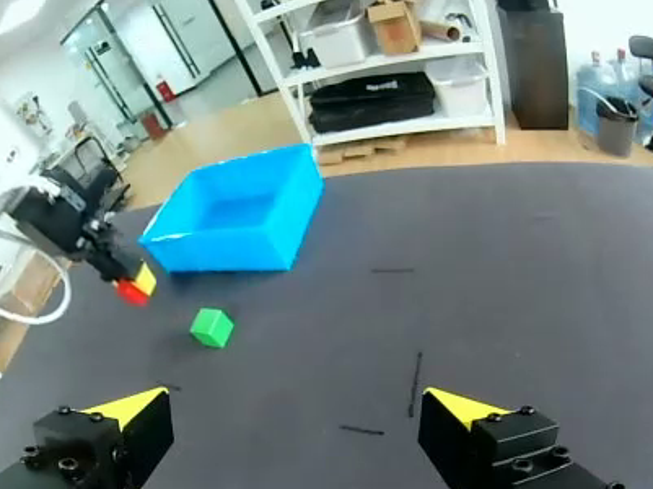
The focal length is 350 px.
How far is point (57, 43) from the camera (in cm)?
307.9
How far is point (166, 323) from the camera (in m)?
0.428
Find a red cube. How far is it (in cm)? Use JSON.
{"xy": [135, 289], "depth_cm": 37.0}
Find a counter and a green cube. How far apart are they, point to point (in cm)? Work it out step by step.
Counter: at (487, 302), depth: about 28.0 cm
Green cube: at (210, 326), depth: about 35.1 cm
Difference across the image: about 26.5 cm
Depth difference = 35.1 - 28.0 = 7.1 cm
Straight-line distance = sqrt(difference across the image^2 + depth difference^2) = sqrt(26.5^2 + 7.1^2) = 27.4 cm
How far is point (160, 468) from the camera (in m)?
0.287
